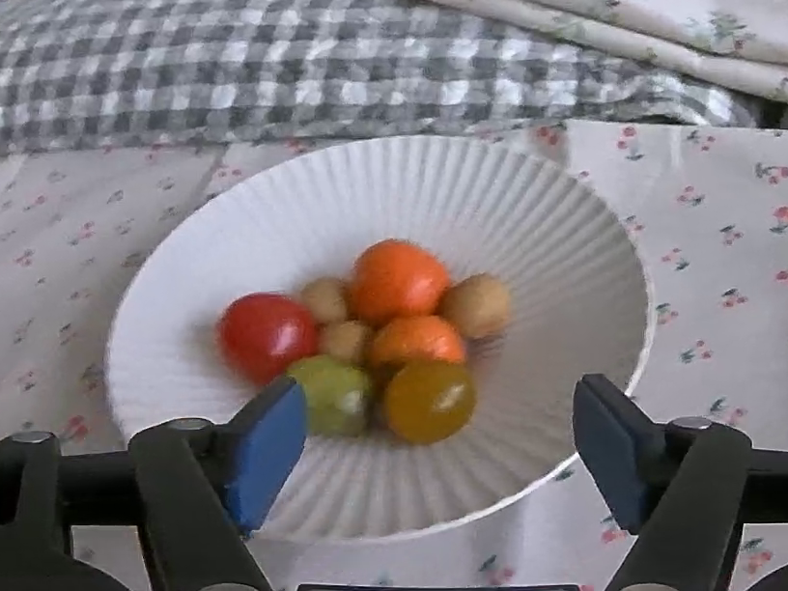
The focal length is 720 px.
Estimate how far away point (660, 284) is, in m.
0.311
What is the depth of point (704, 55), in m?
0.395
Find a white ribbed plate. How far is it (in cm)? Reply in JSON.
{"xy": [485, 206], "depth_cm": 33.1}
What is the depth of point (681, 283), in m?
0.307
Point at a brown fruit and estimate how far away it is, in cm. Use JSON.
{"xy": [474, 306], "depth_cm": 27.6}
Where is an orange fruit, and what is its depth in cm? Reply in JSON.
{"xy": [399, 280], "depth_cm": 28.4}
